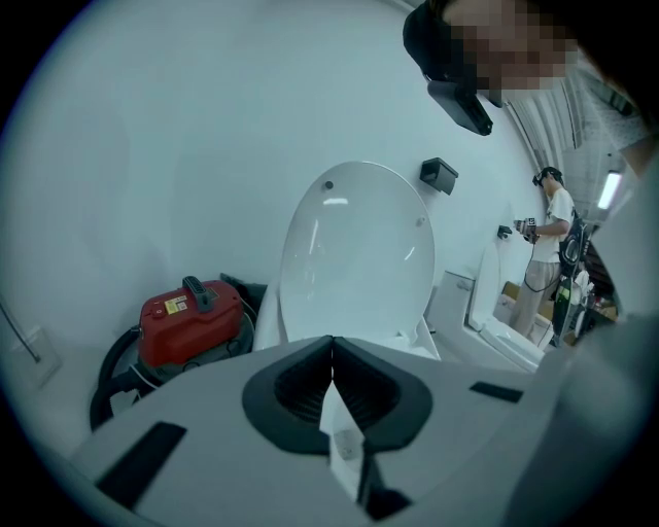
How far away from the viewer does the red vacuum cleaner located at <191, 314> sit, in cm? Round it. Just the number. 26
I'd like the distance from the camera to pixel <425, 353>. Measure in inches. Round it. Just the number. 12
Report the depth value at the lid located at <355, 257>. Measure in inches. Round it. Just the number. 12
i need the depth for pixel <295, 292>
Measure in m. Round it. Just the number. 0.26
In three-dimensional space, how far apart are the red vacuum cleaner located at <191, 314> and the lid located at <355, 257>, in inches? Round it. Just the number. 15
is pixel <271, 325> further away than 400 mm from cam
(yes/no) no
